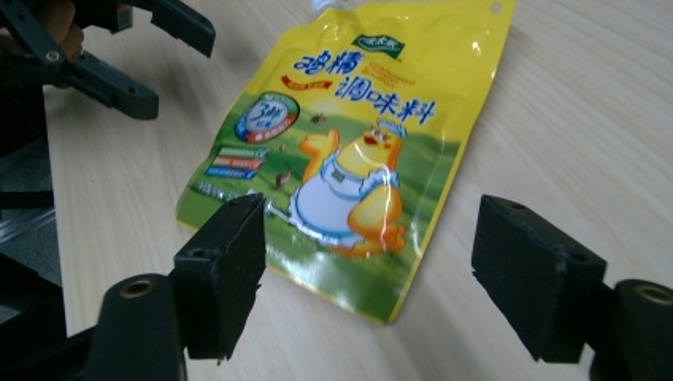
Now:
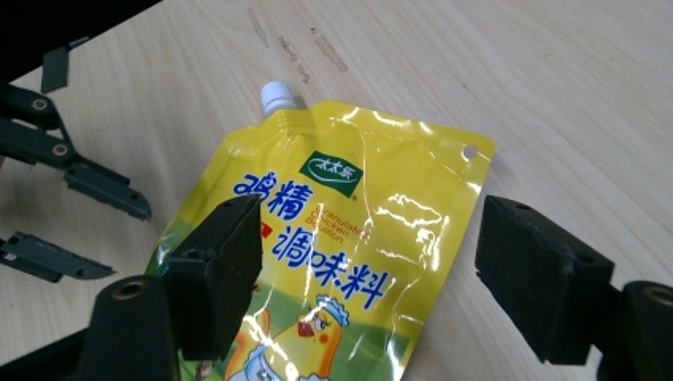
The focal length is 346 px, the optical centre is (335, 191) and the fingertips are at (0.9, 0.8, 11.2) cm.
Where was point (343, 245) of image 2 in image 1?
[394, 88]
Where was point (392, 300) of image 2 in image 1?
[442, 119]
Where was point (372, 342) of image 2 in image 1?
[428, 146]
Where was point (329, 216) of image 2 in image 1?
[380, 69]
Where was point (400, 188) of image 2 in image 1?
[438, 48]
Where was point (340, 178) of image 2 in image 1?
[386, 47]
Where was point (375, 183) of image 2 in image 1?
[415, 50]
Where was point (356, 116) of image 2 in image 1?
[394, 8]
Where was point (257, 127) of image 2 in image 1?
[309, 26]
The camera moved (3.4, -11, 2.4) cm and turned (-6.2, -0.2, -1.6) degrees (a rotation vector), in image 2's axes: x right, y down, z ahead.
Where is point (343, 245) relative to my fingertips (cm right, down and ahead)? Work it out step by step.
Match in image 1: (394, 88)
Lens distortion: small
Corrected for the turn = (394, 88) rotated by (6.2, 0.2, 1.6) degrees = (401, 47)
Disparity in y = 47 − 245 = -198 px
Pixels from centre = 47 − 191 = -144 px
Depth = (focal length × move down − pixels from centre × move ahead) / disparity = (346 × (-11) − (-144) × 2.4) / (-198) = (-3806 − (-345.6)) / (-198) = -3460.4 / (-198) = 17.5 cm
Right of the camera = (x − centre x) × depth / focal length = (343 − 335) × 17.5 / 346 = 0.4 cm
Down from the camera = (y − centre y) × depth / focal length = (245 − 191) × 17.5 / 346 = 2.7 cm
From the fingertips = (right, down, depth) − fingertips = (0.4, 2.7, 17.5) − (0.9, 0.8, 11.2) = (-0.5, 1.9, 6.3) cm
Between the fingers? no
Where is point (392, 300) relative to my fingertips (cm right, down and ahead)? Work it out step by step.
Match in image 1: (442, 119)
Lens distortion: small
Corrected for the turn = (442, 119) rotated by (6.2, 0.2, 1.6) degrees = (449, 82)
Disparity in y = 82 − 300 = -218 px
Pixels from centre = 82 − 191 = -109 px
Depth = (focal length × move down − pixels from centre × move ahead) / disparity = (346 × (-11) − (-109) × 2.4) / (-218) = (-3806 − (-261.6)) / (-218) = -3544.4 / (-218) = 16.3 cm
Right of the camera = (x − centre x) × depth / focal length = (392 − 335) × 16.3 / 346 = 2.7 cm
Down from the camera = (y − centre y) × depth / focal length = (300 − 191) × 16.3 / 346 = 5.1 cm
From the fingertips = (right, down, depth) − fingertips = (2.7, 5.1, 16.3) − (0.9, 0.8, 11.2) = (1.8, 4.3, 5.1) cm
Between the fingers? no
